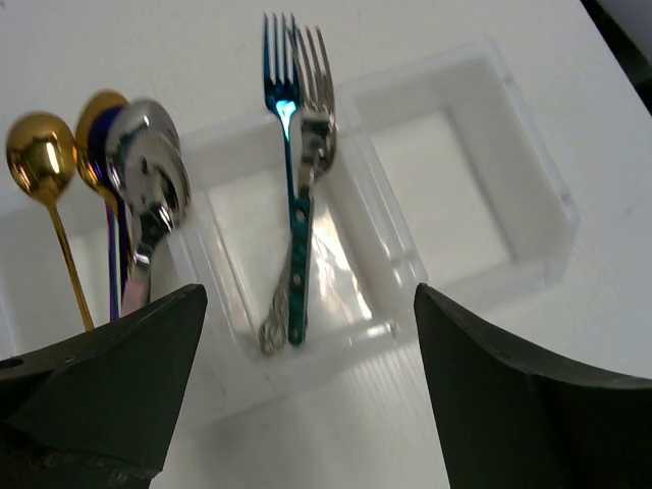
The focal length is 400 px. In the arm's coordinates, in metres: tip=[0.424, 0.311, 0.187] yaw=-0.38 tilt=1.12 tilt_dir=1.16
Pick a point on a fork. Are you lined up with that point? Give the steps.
Fork: pixel (281, 89)
Spot straight below the gripper: (306, 318)
Offset right in the picture ≈ -0.019 m
Offset up in the picture ≈ 0.136 m
Picture right, in the arm's axes = (cos(yaw), sin(yaw)) = (cos(-0.38), sin(-0.38)) = (0.929, -0.371)
Picture up, in the arm's axes = (-sin(yaw), cos(yaw)) = (0.371, 0.929)
Move = offset right × picture right + offset up × picture up = -0.019 × (0.929, -0.371) + 0.136 × (0.371, 0.929) = (0.033, 0.133) m
Goal = tip + move = (0.424, 0.311) + (0.033, 0.133) = (0.457, 0.444) m
Length of the move = √(0.033² + 0.133²) = 0.137 m
Lined up (within 0.02 m)? 0.137 ≥ 0.02, so no
